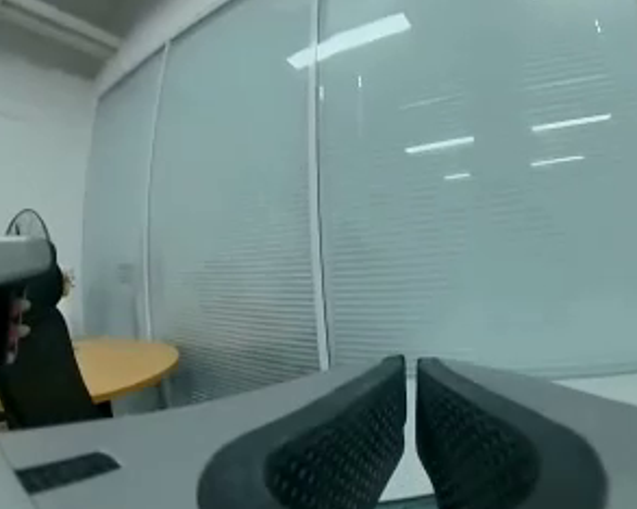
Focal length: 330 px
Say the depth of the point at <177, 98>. About 165.1 cm.
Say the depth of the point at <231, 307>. About 136.1 cm.
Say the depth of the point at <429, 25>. About 84.6 cm.
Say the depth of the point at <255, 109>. About 128.4 cm.
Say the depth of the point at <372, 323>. About 99.7 cm.
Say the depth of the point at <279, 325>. About 121.5 cm.
